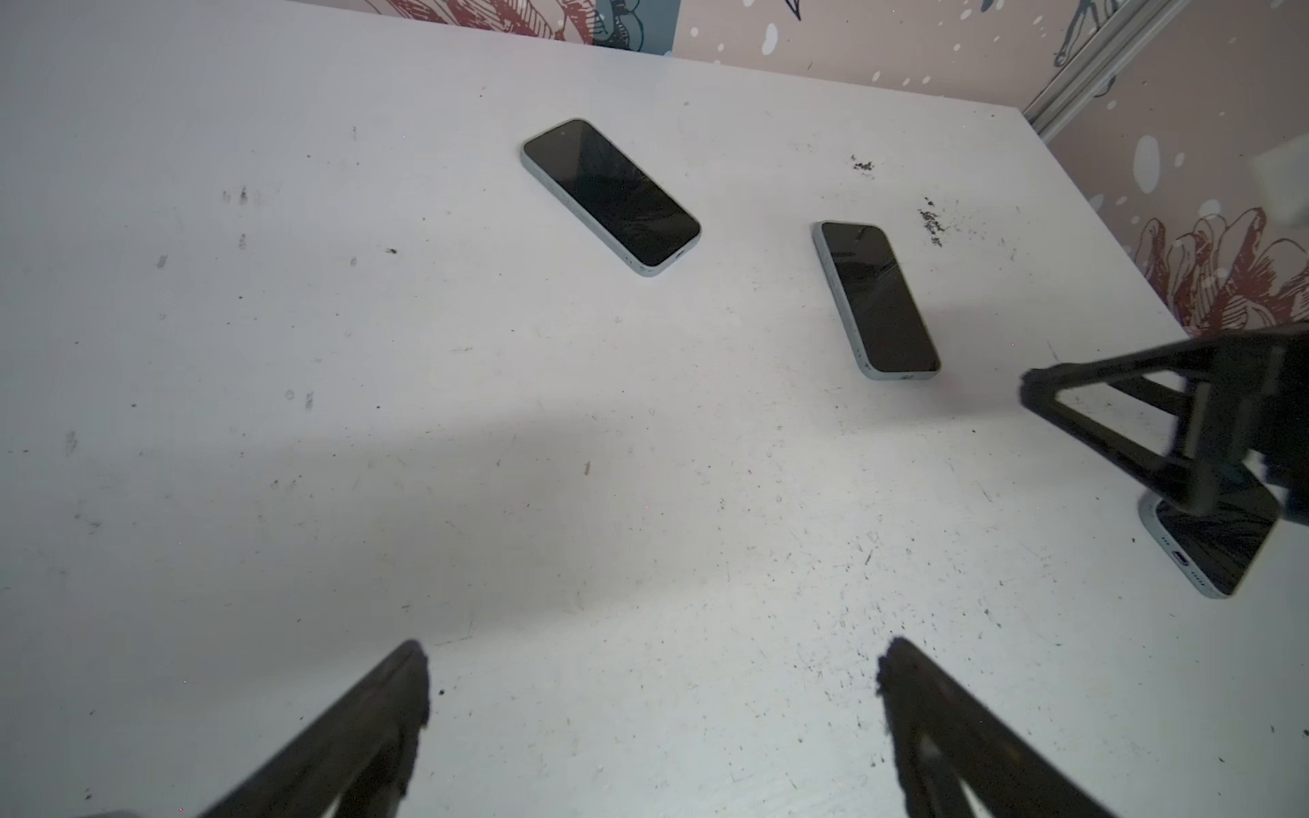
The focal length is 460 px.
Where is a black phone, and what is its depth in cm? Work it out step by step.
Position in the image: (575, 160)
Opposite edges: (544, 132), (677, 256)
Size in the image = √((677 − 544)² + (256 − 132)²) = 182 px
Actual size ≈ 14.9 cm
Depth = focal length × actual size ÷ size in the image = 460 × 14.9 ÷ 182 = 37.7 cm
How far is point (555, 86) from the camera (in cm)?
42.7
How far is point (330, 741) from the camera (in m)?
0.068
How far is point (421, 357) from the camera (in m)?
0.283
